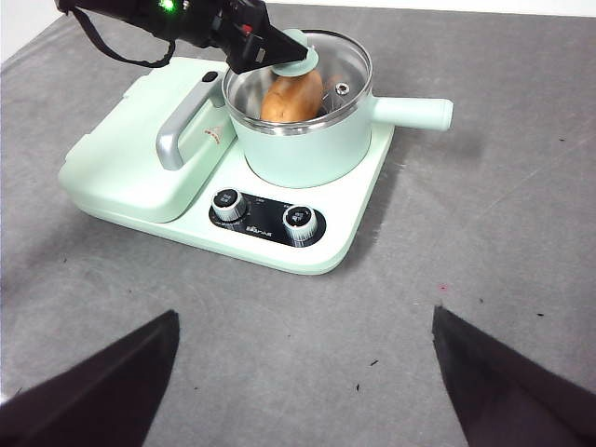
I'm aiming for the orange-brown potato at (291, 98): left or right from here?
left
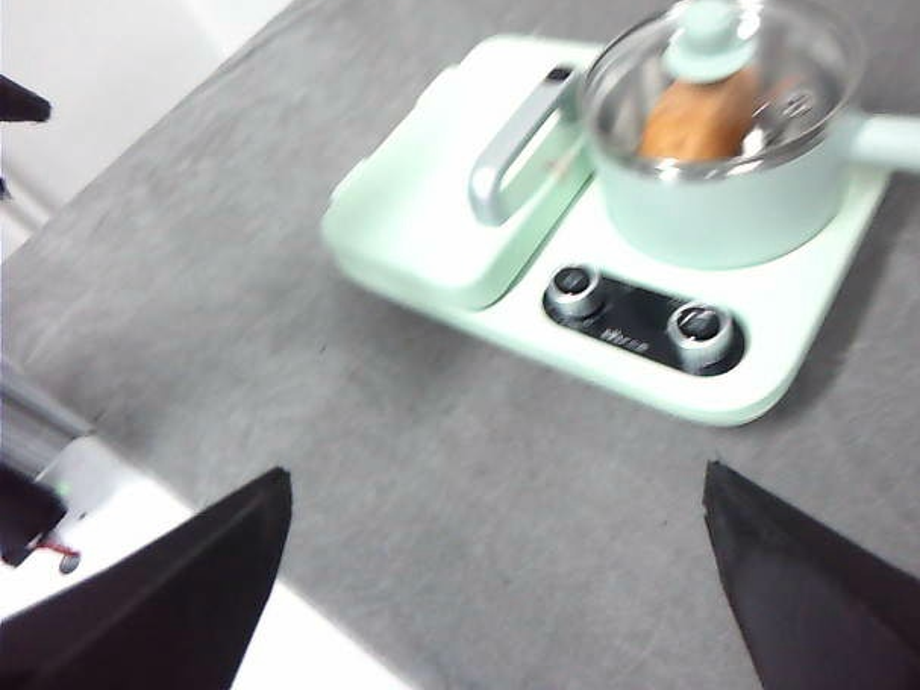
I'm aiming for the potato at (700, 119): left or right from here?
right
